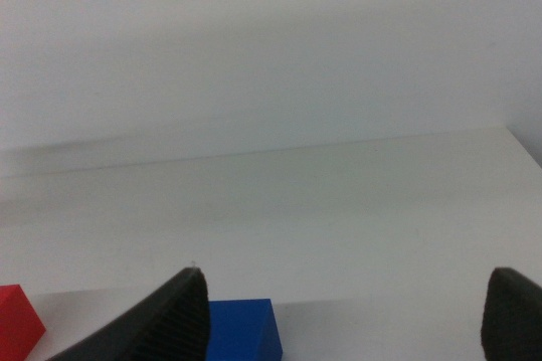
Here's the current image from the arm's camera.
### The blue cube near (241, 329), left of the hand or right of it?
left

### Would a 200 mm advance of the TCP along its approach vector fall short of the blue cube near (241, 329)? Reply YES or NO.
NO

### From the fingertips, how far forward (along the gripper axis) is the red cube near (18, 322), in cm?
18.9 cm

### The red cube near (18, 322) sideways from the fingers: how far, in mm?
240 mm to the left

